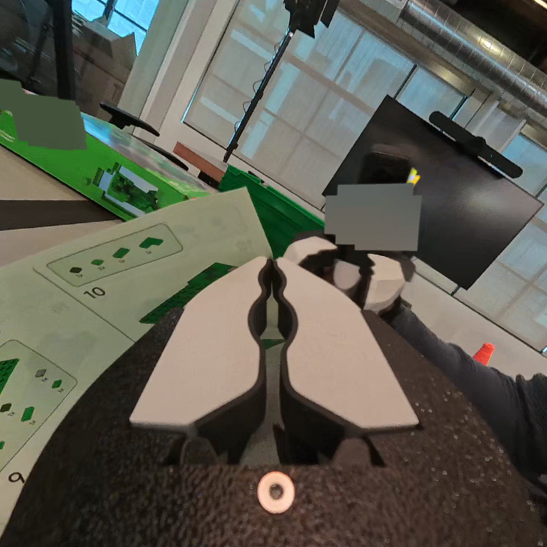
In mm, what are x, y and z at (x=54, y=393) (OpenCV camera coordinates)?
(-106, 59, 146)

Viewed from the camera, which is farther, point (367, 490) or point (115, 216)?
point (115, 216)

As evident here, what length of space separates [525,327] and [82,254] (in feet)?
17.979

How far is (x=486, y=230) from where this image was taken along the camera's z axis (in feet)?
9.170

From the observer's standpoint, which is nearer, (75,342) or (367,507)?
(367,507)

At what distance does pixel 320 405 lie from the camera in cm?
6.7

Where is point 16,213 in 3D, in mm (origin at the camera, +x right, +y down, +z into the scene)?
(-244, -56, 290)

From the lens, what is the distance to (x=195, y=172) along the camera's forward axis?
2660 mm

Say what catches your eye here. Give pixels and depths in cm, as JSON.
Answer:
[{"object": "pale green paper instruction booklet", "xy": [28, 311], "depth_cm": 13.1}]

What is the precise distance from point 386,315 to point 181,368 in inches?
10.99

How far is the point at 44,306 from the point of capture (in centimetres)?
13.2

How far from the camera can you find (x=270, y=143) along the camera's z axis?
413.8cm

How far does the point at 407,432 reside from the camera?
2.44 inches

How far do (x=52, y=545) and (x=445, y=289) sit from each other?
15.500 ft

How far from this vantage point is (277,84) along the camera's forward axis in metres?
3.968

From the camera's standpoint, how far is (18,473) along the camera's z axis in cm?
12.2

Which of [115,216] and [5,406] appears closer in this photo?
[5,406]
